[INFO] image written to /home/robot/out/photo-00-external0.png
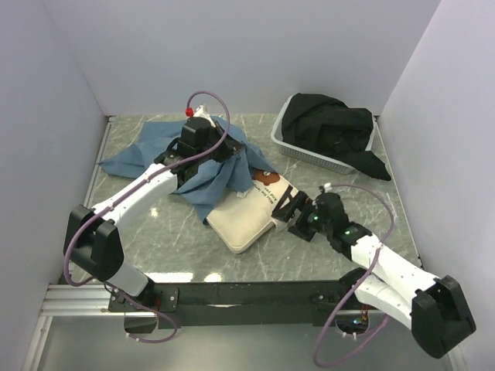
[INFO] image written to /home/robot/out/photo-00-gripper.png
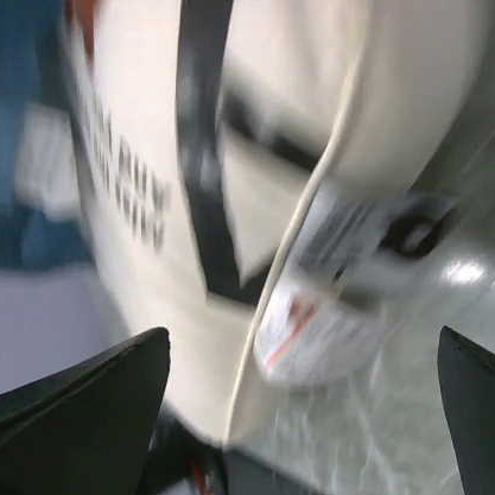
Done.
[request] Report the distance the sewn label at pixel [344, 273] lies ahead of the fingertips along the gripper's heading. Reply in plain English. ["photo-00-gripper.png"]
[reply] 1.6cm from the fingertips.
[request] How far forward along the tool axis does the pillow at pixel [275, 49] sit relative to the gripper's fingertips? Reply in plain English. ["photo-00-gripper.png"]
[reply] Close to 3.3cm.
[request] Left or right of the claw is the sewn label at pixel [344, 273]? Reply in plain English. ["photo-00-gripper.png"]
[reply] Looks like right.
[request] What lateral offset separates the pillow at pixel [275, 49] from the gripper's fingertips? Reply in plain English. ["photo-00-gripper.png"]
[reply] 0.5cm left or so.
